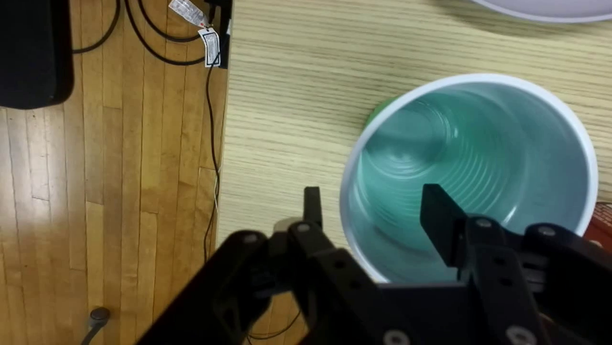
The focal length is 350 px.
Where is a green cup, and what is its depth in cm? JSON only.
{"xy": [487, 157], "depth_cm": 18.7}
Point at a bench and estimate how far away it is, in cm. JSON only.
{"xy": [287, 86], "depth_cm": 23.8}
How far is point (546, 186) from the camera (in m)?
0.145
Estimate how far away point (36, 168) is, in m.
1.084
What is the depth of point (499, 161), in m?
0.176
